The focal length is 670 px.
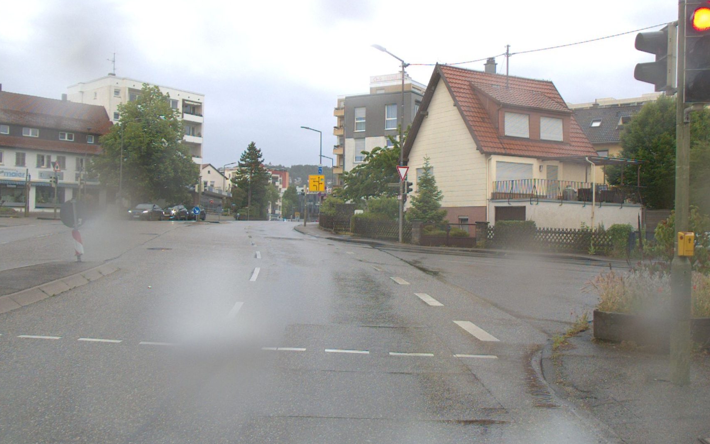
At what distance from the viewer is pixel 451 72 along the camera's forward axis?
35818mm

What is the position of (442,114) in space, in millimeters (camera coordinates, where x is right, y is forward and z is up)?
(4783, 36256, 5558)

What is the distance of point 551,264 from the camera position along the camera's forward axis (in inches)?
799

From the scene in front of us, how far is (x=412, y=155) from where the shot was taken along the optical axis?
38884 millimetres

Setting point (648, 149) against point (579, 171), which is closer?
point (579, 171)

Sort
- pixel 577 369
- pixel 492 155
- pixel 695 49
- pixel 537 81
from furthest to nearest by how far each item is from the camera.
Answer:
1. pixel 537 81
2. pixel 492 155
3. pixel 577 369
4. pixel 695 49

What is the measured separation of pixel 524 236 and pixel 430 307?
64.3 feet

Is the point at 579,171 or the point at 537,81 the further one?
the point at 537,81

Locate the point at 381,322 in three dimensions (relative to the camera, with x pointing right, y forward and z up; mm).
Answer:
(363, 9235, -1327)

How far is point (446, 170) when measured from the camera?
118ft

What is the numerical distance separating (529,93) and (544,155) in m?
5.07

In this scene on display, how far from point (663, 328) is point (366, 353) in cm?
309

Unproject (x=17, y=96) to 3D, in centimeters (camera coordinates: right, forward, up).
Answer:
(-3825, 7620, 1358)

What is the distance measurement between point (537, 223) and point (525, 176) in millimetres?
4392

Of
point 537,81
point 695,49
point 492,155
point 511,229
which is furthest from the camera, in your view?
point 537,81

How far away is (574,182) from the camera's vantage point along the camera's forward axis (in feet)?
118

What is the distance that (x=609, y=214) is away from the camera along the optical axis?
32.5m

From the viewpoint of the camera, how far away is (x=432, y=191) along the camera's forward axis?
32.7 metres

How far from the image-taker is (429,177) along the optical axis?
37502 mm

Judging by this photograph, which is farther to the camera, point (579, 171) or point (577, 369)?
point (579, 171)

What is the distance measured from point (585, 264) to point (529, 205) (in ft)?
31.2

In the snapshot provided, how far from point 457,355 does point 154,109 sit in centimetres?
6960

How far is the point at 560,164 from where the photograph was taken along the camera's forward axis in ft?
115
